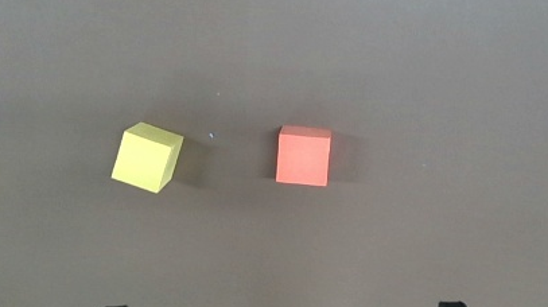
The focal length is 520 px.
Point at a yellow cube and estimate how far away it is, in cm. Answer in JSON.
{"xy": [150, 148], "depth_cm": 62.5}
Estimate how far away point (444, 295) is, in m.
0.72
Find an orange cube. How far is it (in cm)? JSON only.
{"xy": [303, 147], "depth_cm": 62.3}
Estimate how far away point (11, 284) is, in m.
0.73
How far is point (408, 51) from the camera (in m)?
0.66
